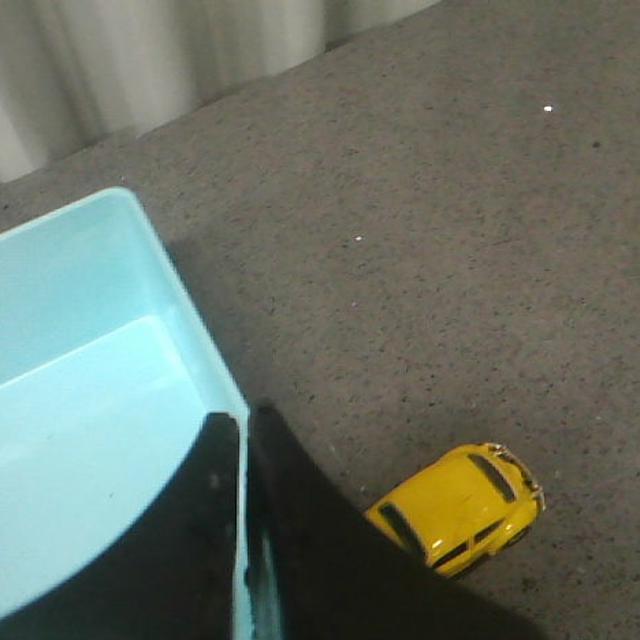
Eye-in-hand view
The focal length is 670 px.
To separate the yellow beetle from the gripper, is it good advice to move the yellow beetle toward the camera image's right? yes
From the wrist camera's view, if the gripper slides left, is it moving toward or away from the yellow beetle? away from
